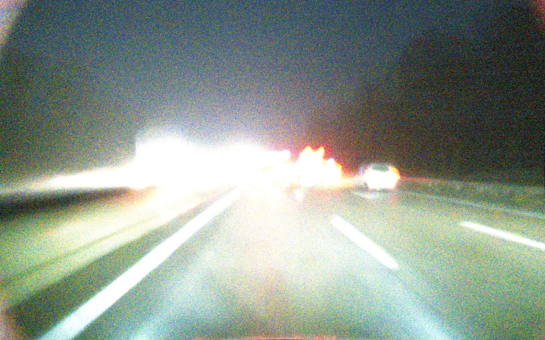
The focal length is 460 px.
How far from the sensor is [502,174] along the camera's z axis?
37.8m

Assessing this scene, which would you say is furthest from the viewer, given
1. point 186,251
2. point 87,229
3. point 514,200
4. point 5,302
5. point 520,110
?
point 520,110

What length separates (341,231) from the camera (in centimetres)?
1193

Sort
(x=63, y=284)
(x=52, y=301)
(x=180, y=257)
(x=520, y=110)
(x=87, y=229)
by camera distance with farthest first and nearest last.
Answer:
(x=520, y=110), (x=180, y=257), (x=87, y=229), (x=63, y=284), (x=52, y=301)

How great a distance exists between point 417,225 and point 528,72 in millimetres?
40435

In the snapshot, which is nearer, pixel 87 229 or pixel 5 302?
pixel 5 302

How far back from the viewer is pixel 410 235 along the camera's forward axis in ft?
35.3

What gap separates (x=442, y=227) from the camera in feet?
41.6

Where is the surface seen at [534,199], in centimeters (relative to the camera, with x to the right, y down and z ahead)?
(1307, 154, 2326)

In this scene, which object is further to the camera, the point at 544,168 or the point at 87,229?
the point at 544,168

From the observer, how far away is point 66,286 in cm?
602

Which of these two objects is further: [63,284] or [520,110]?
[520,110]

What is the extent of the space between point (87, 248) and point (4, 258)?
2.18 metres

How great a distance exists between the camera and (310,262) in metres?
7.75

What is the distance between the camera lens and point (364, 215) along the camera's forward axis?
1560cm

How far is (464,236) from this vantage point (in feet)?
36.3

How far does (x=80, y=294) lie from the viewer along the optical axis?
5.62 metres

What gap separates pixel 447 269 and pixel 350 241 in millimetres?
2904

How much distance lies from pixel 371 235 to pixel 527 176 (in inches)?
1091

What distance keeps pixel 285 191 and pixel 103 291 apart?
77.3 ft

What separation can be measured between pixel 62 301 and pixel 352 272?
4065 millimetres

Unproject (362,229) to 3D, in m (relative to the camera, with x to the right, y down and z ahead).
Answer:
(2.24, 1.57, 12.08)

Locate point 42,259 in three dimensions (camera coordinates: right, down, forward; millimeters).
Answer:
(-2998, 1128, 5866)
